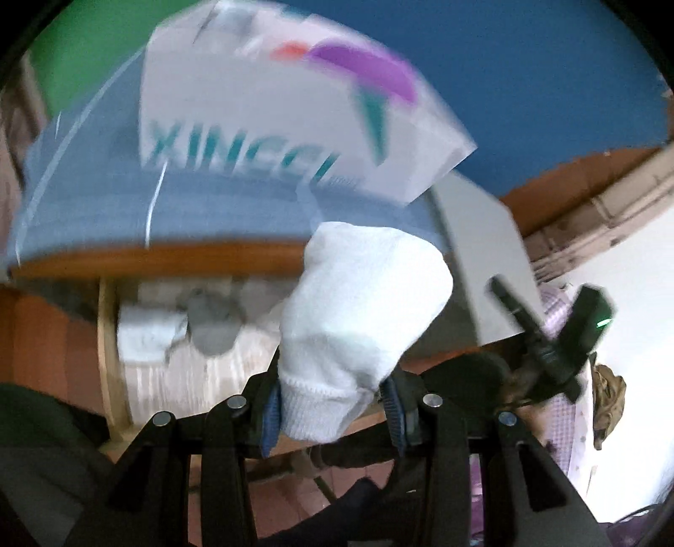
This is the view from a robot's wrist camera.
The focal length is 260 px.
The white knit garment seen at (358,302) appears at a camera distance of 86mm.
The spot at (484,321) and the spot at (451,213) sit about 196mm from each other.
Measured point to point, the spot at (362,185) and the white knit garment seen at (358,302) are 176mm apart.
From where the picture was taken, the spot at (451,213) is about 414mm away.
